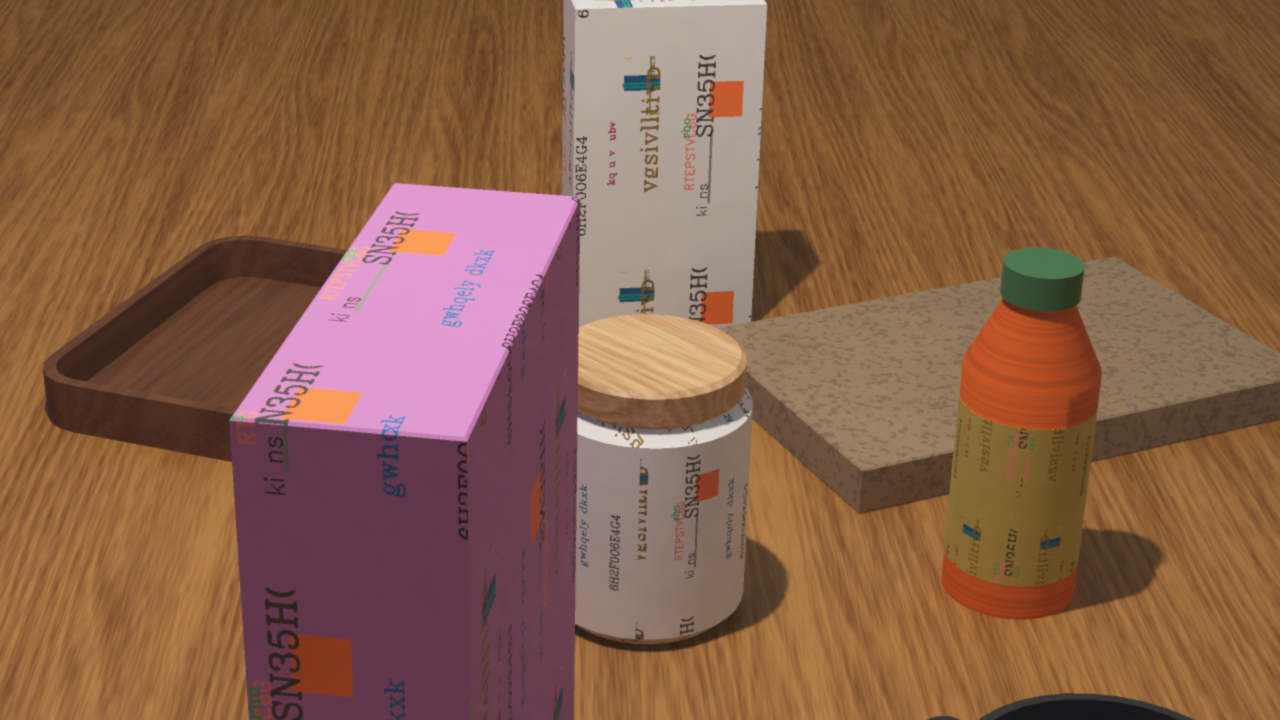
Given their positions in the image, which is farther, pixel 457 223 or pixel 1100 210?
pixel 1100 210

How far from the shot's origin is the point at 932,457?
35.92 inches

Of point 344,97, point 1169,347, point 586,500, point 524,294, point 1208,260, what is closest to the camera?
point 524,294

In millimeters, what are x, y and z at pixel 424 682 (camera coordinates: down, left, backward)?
(81, 54, -542)

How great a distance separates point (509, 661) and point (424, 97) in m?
0.833

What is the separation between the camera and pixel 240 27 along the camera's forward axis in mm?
1511

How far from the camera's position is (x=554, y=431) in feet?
2.106

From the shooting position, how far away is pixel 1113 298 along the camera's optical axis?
3.496 ft

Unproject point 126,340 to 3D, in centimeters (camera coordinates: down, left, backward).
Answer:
(-0.9, 24.4, -102.6)

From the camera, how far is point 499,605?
0.573m

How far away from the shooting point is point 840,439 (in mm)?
923

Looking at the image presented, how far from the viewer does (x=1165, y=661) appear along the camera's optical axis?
812mm

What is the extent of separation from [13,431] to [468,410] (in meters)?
0.494

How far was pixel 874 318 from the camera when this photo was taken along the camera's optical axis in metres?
1.037

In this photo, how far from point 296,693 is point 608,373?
0.840ft

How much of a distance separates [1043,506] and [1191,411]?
0.605 ft

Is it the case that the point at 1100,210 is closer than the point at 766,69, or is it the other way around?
the point at 1100,210
